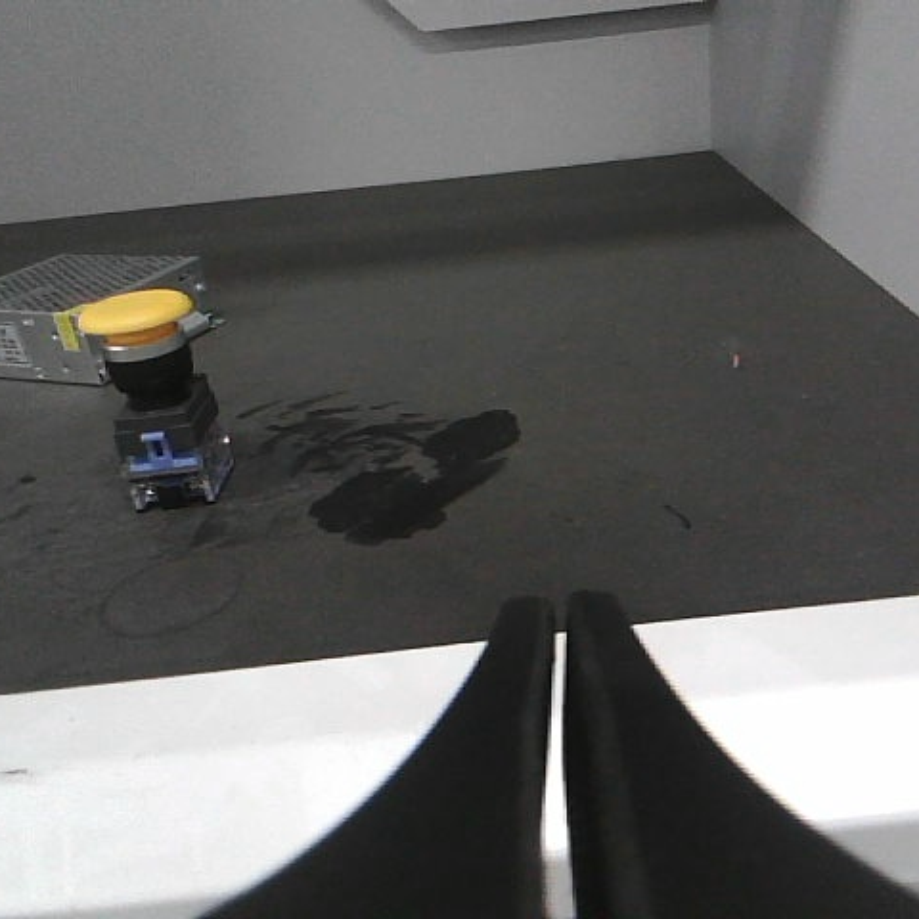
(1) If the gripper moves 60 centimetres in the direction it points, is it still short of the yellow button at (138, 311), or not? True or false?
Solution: False
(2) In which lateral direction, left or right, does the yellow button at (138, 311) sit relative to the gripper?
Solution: Left
